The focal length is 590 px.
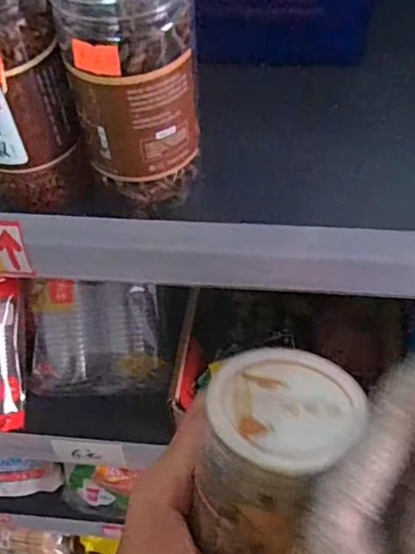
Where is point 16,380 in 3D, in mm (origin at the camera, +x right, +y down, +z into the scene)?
(-181, 98, 544)

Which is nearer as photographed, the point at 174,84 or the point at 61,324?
the point at 174,84

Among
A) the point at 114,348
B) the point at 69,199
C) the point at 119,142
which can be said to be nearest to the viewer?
the point at 119,142

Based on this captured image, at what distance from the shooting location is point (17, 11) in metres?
0.26

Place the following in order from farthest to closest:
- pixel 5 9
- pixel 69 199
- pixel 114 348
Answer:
pixel 114 348 → pixel 69 199 → pixel 5 9

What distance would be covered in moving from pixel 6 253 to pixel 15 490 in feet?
1.83

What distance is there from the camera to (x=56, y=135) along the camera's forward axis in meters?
0.30

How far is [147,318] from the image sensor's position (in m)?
0.55

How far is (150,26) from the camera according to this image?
0.828 feet

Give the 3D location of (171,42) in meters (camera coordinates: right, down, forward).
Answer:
(-0.016, -0.096, 0.260)

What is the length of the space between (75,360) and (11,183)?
0.27 m

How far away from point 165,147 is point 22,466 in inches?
23.98

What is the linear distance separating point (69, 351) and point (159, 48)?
351mm

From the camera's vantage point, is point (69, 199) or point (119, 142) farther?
point (69, 199)

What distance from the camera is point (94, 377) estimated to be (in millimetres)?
547

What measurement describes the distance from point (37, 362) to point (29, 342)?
20mm

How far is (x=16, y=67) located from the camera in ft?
0.86

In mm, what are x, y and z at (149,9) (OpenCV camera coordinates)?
(-23, -105, 248)

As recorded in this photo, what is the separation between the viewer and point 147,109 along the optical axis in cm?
26.7

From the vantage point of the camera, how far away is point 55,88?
0.28 meters

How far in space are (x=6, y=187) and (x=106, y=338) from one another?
0.25m

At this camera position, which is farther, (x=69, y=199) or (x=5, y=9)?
(x=69, y=199)

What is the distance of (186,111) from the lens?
0.918 ft
